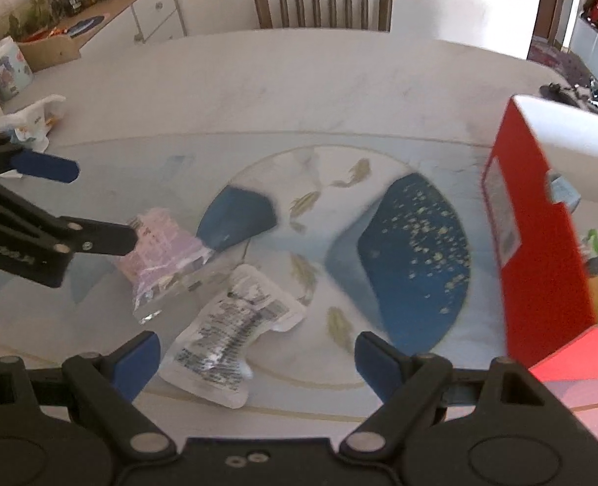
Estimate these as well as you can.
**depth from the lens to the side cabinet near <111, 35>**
approx. 27.0 in

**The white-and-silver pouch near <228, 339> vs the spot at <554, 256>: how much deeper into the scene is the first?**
approx. 2.6 in

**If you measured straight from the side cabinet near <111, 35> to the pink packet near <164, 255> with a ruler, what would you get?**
approx. 28.4 in

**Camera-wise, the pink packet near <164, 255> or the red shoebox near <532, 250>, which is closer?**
the red shoebox

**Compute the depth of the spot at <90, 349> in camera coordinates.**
approx. 10.2 in

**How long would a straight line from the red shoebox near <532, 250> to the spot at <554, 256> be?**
approx. 1.2 in

